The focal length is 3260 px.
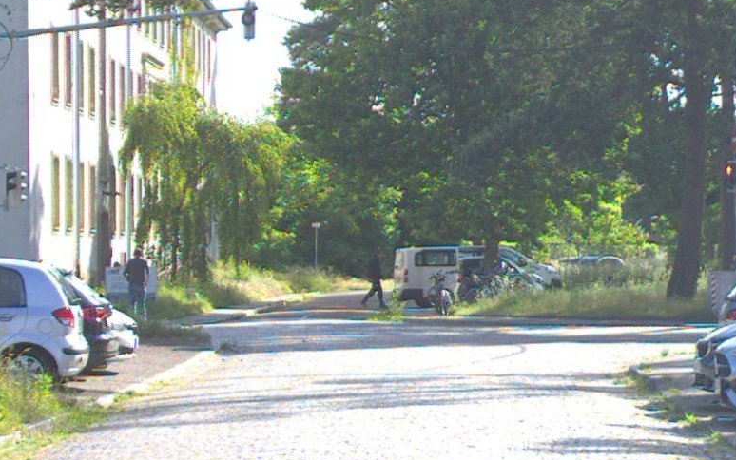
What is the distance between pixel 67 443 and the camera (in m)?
27.7

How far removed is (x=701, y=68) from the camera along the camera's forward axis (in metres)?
76.4

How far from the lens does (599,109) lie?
75.6m

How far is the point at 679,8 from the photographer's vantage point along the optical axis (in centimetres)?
7746

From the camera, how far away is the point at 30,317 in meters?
34.2

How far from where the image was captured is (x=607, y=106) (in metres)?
75.4

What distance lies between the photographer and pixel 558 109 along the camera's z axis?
76.3 m
